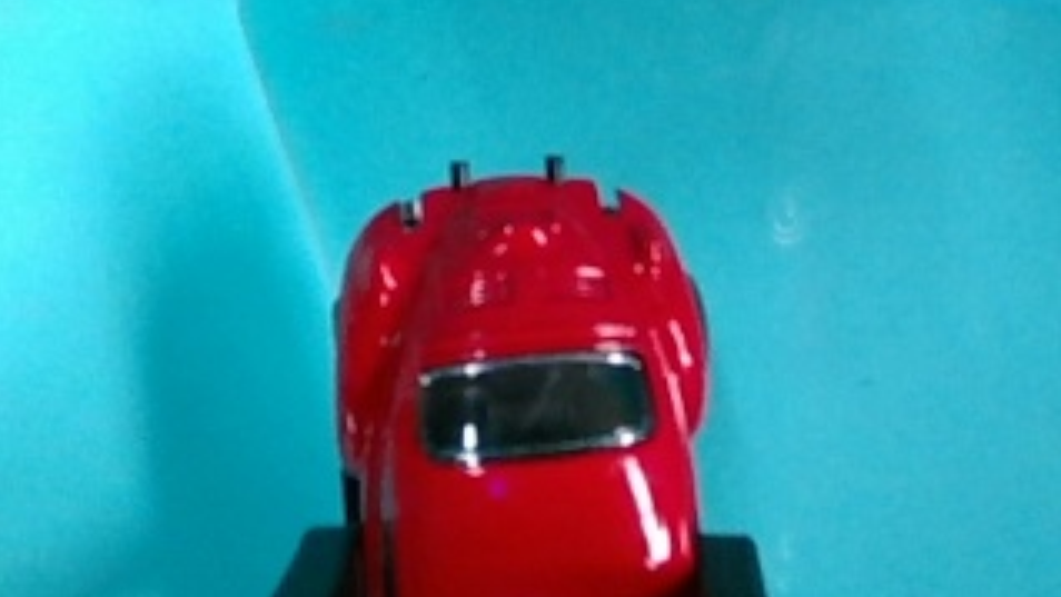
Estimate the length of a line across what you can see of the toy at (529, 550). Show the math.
Real size ≈ 3.9 cm
Edge pixels: (360, 554), (697, 548)
Apparent size = √((697 - 360)² + (554 - 548)²) = 337 px
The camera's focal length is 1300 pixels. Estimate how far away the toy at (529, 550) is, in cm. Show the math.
Distance from the camera = focal length · real size / apparent size = 1300 · 3.9 / 337 = 15.0 cm
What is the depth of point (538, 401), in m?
0.145
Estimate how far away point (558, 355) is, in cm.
14.6
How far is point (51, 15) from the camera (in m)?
0.189
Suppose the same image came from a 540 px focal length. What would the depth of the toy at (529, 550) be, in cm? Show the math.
Distance from the camera = focal length · real size / apparent size = 540 · 3.9 / 337 = 6.2 cm
